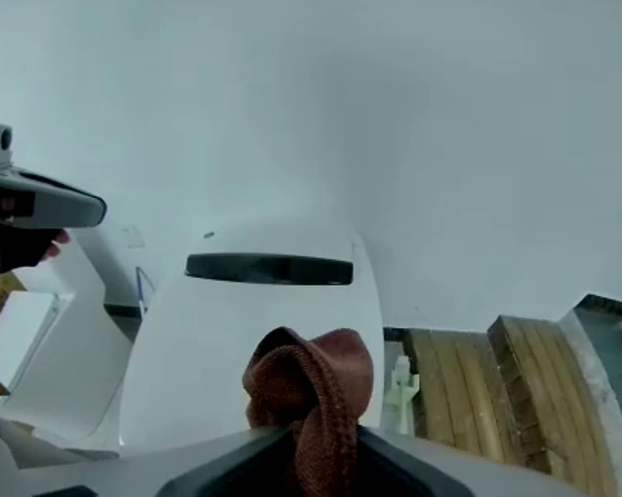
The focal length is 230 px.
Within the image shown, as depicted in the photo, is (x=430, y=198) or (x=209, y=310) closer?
(x=209, y=310)

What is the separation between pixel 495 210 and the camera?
498 mm

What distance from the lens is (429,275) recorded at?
2.093ft

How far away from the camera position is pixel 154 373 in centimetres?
26.9

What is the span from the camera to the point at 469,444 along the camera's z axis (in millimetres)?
425

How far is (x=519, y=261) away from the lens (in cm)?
56.2

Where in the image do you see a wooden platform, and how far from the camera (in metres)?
[519,371], 0.523 metres

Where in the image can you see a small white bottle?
(403, 387)

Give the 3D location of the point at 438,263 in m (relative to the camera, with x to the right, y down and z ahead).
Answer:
(0.361, 0.029, 0.610)

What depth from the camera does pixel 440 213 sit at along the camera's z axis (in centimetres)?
53.1

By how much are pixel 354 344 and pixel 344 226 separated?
15.47 inches

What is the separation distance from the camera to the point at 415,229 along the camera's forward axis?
563 mm

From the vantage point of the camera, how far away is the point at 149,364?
0.915 feet

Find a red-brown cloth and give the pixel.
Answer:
[314, 418]

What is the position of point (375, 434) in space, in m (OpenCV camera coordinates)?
(0.026, 0.072, 0.069)

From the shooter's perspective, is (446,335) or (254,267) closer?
(254,267)

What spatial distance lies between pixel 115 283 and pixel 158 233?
0.408 metres

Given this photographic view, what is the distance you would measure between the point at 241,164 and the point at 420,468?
0.571 meters

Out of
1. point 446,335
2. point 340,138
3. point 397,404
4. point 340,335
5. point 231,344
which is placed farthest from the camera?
point 446,335

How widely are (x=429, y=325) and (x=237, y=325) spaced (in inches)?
28.48
